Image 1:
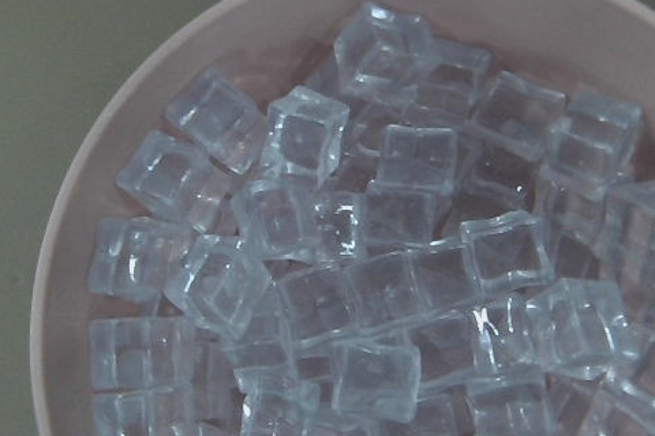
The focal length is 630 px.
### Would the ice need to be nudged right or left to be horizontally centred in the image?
Right

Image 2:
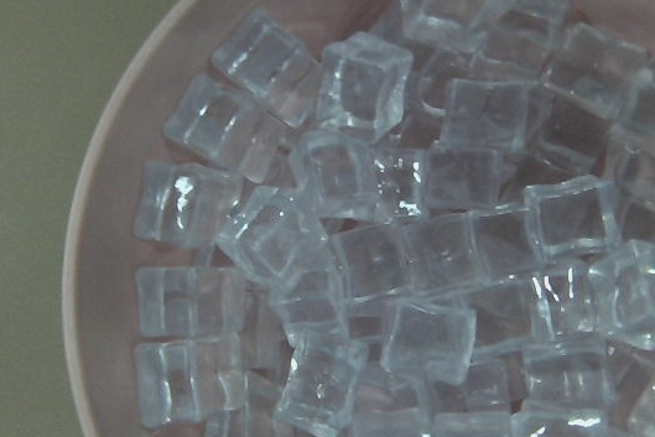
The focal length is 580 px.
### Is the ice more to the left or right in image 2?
Left

